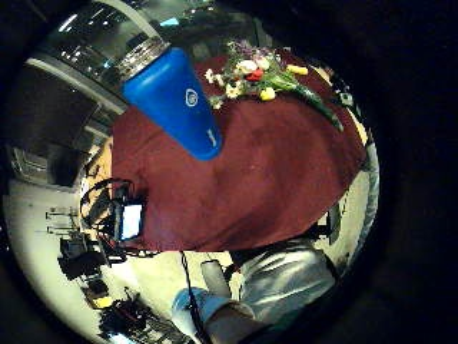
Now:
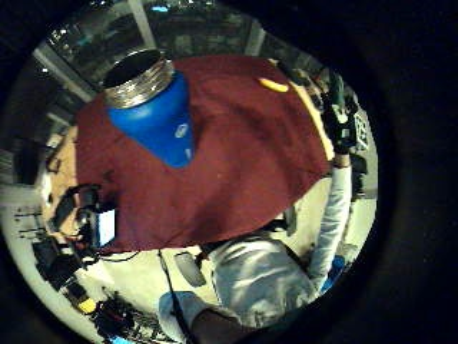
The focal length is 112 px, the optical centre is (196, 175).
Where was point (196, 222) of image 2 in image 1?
[227, 222]
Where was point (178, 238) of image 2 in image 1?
[205, 240]
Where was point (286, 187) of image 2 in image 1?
[329, 179]
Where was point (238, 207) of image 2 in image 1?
[276, 204]
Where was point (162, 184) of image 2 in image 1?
[191, 179]
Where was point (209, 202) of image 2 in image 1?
[242, 199]
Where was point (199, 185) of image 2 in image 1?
[230, 179]
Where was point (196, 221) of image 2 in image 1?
[227, 221]
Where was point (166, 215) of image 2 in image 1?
[194, 213]
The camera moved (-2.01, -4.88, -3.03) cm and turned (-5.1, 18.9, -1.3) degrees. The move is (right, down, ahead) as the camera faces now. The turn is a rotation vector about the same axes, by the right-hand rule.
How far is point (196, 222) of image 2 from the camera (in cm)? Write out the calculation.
Match in image 1: (227, 222)
Lens distortion: small
Without the rotation = (227, 222) rotated by (5.1, -18.9, 1.3) degrees = (188, 210)
Disparity in y = 210 - 222 = -12 px
Pixels from centre = 210 - 175 = 35 px
Depth = (focal length * move down - pixels from centre * move ahead) / disparity = (112 * (-4.88) - 35 * (-3.03)) / (-12) = (-546.56 - (-106.05)) / (-12) = -440.51 / (-12) = 36.7 cm
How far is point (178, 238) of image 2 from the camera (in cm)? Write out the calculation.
Match in image 1: (205, 240)
Lens distortion: too large to triangulate
Depth: about 35.7 cm
